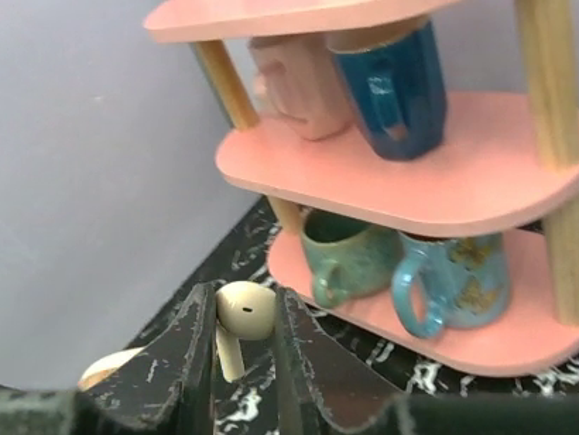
[request] Would you say the spot at pixel x=273, y=55 is behind the spot at pixel x=12, y=319, depth-wise, from the camera's view?
a: No b: Yes
[reply] a: No
[request] Would you say the spot at pixel x=184, y=216 is behind the spot at pixel x=33, y=168, depth-wise, from the camera's view?
a: No b: Yes
[reply] b: Yes
[request] Would you say the spot at pixel x=466, y=133 is behind the spot at pixel x=346, y=401, depth-wise, from the camera's view?
a: No b: Yes
[reply] b: Yes
[request] Tell me the distance between the spot at pixel x=273, y=55 and the spot at pixel x=487, y=261.
a: 26 cm b: 16 cm c: 9 cm
[reply] a: 26 cm
[request] How far does the camera sit from the spot at pixel x=487, y=261?
a: 48 cm b: 111 cm c: 169 cm d: 73 cm
[reply] a: 48 cm
[request] Please give distance of the spot at pixel x=184, y=216 from the spot at pixel x=466, y=133.
a: 48 cm b: 70 cm
[reply] a: 48 cm
[request] What's the length of the vector from the spot at pixel x=346, y=401 to the spot at pixel x=33, y=168?
a: 67 cm b: 32 cm
[reply] a: 67 cm
